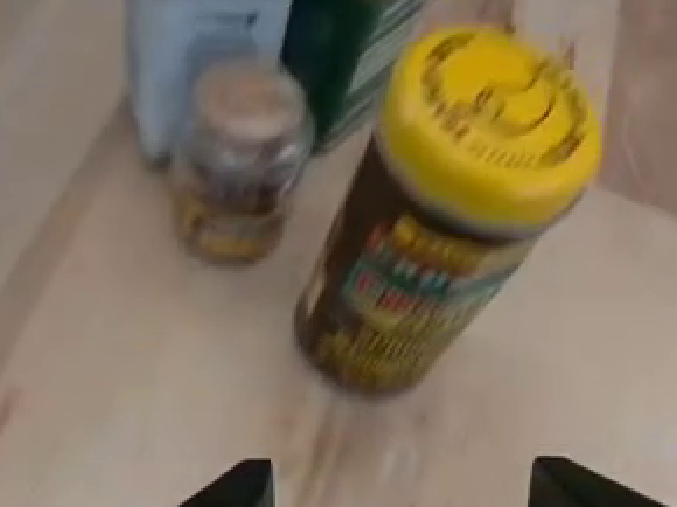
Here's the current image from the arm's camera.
Q1. open gripper how much for the yellow-lid jar at <486, 148>? Answer in metres.
A1. Approx. 0.046 meters

Q2. Depth of the yellow-lid jar at <486, 148> from the viewer? Answer in metres.
A2. Approx. 0.167 meters

